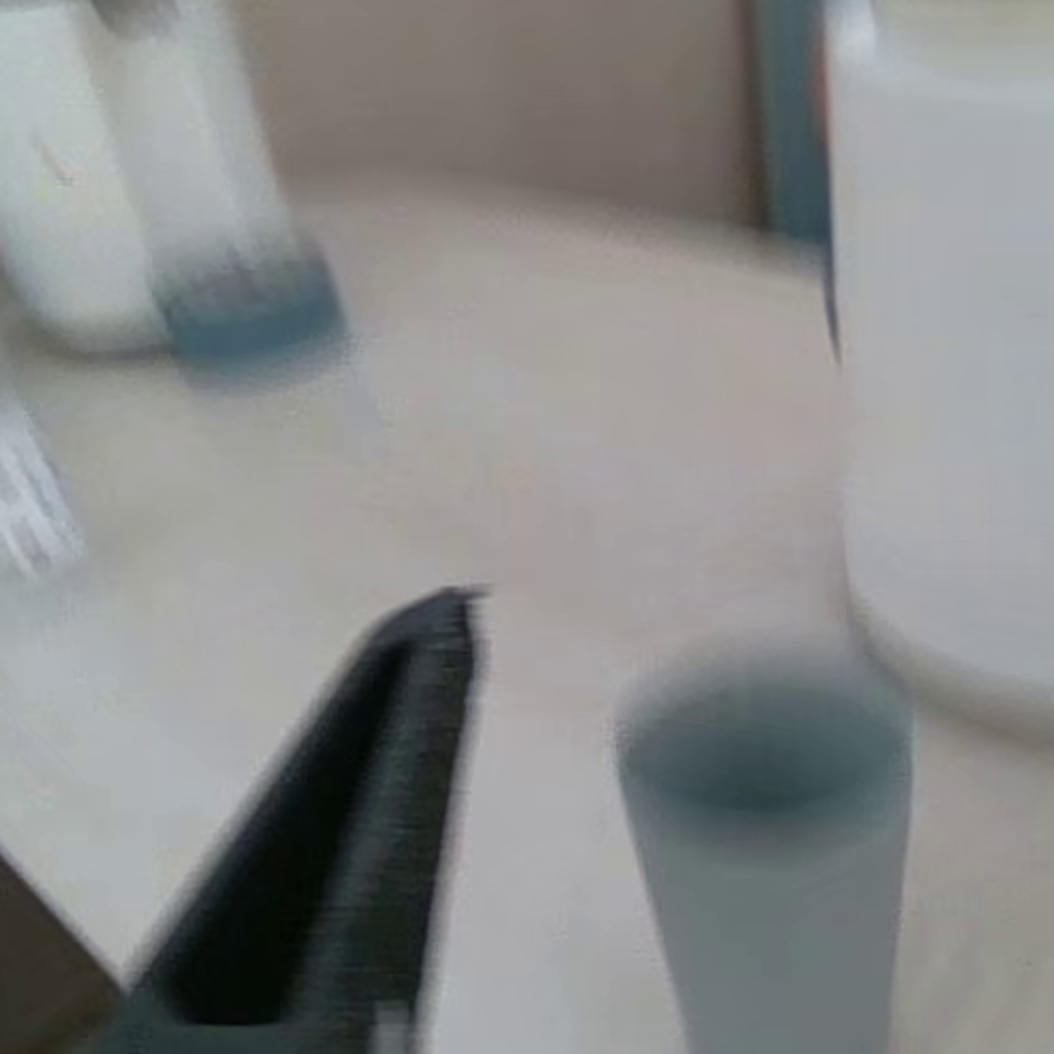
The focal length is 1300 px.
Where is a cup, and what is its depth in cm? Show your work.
Location: (767, 871)
Edge pixels: (641, 872), (905, 872)
Size in pixels = 905 - 641 = 264 px
True size ≈ 6.4 cm
Depth = focal length * true size / size in pixels = 1300 * 6.4 / 264 = 31.5 cm
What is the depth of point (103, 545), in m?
0.731
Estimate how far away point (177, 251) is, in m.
0.947
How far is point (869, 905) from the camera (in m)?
0.316
